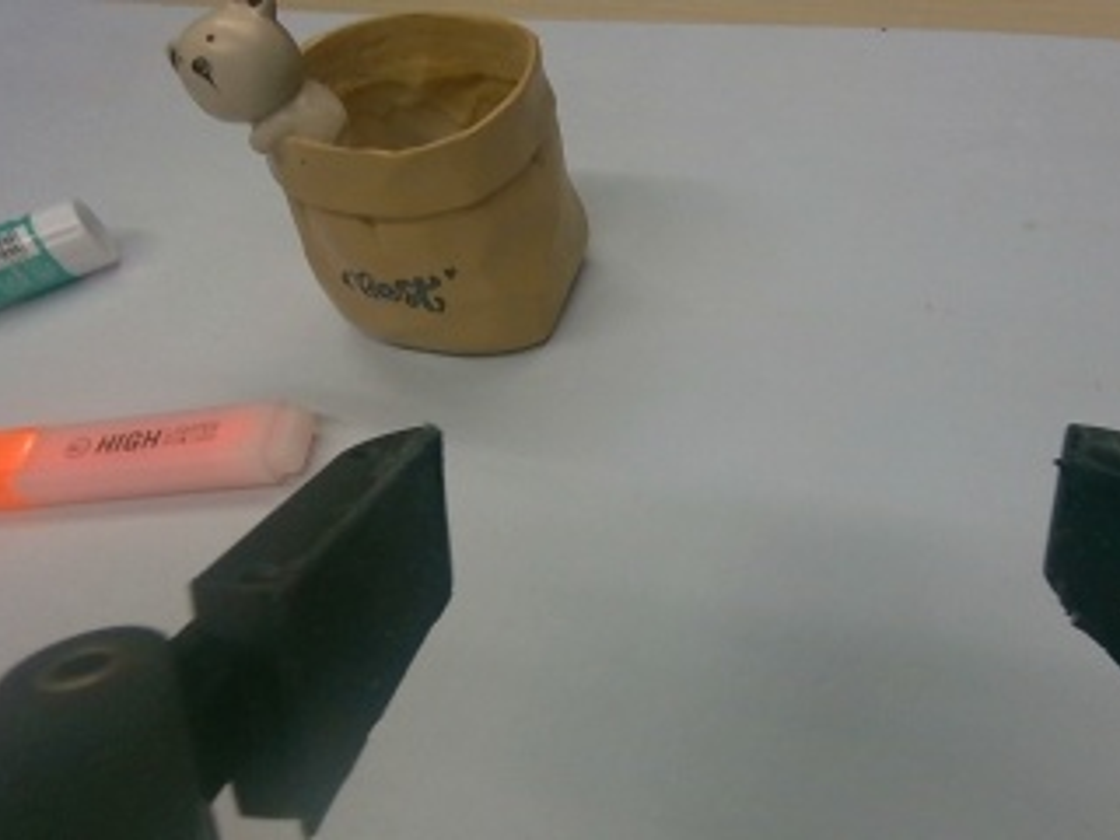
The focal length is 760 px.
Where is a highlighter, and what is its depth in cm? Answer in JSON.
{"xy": [218, 446], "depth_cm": 20.7}
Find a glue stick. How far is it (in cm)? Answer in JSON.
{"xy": [36, 253], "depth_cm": 26.6}
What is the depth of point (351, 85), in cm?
21.8
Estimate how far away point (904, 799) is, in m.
0.153
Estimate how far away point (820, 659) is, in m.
0.171
